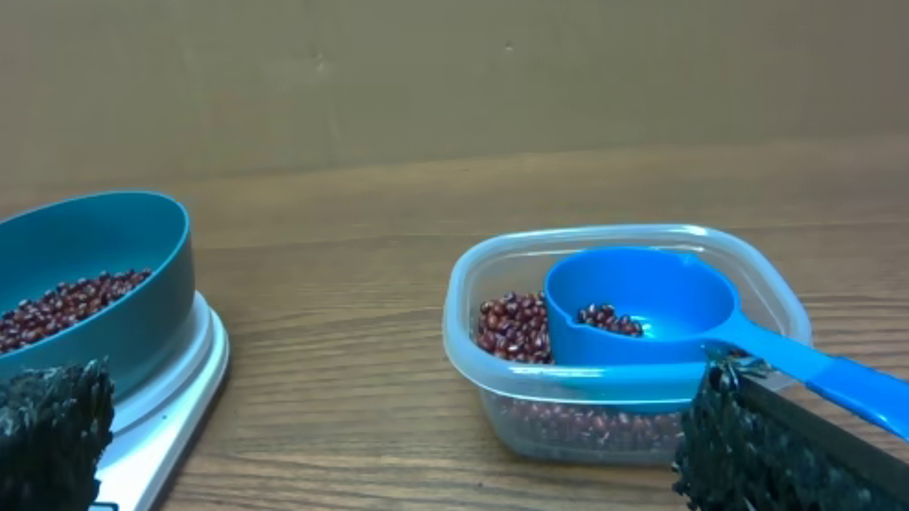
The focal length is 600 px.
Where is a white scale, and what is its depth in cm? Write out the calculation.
Position in the image: (162, 410)
Edges: (131, 393), (198, 428)
Size in pixels = sqrt((198 - 131)^2 + (428 - 393)^2) = 76 px
Real size: about 4.1 cm
Depth = focal length * real size / size in pixels = 600 * 4.1 / 76 = 32.4 cm
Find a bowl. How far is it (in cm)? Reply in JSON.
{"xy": [92, 234], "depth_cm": 40.1}
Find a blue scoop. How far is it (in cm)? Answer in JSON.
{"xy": [661, 287], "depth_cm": 31.8}
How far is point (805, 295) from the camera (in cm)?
37.2
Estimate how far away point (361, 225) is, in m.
0.53
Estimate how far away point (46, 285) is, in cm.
39.4
